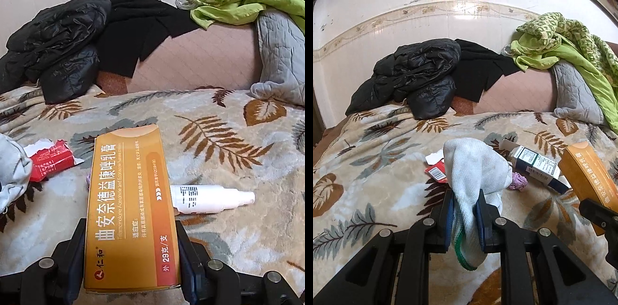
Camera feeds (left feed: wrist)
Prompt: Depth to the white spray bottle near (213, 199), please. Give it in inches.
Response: 7.6 in.

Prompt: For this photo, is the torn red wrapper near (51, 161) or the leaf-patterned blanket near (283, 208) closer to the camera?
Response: The leaf-patterned blanket.

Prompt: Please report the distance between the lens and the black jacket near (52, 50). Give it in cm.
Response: 45.0 cm.

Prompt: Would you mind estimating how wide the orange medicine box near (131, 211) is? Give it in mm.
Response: 45 mm.

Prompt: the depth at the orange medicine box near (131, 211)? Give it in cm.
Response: 10.4 cm.

